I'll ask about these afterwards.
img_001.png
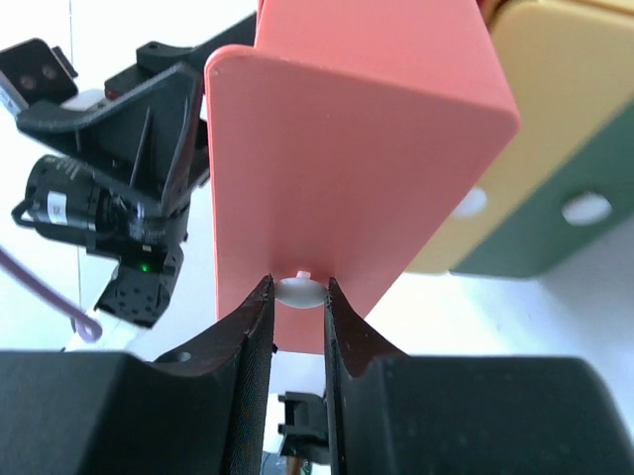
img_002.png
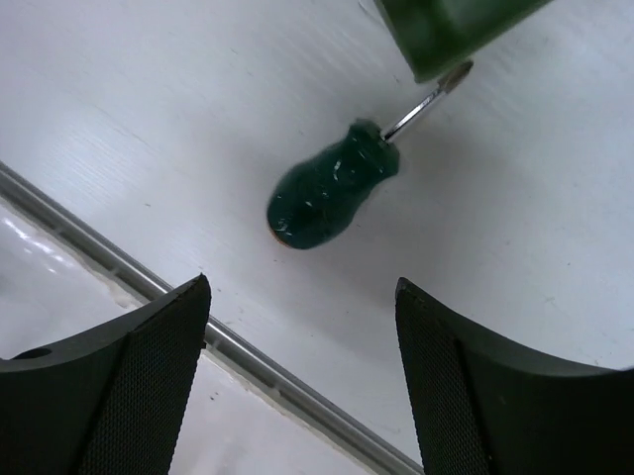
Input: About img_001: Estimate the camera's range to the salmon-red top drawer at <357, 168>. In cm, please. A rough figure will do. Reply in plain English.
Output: It's 10 centimeters away.
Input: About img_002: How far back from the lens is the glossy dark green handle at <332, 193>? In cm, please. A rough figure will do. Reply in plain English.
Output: 15 centimeters.
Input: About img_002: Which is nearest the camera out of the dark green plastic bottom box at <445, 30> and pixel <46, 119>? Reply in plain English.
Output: The dark green plastic bottom box at <445, 30>, by the look of it.
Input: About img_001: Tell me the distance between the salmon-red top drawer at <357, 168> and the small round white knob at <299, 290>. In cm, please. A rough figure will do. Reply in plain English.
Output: Somewhere around 6 centimeters.
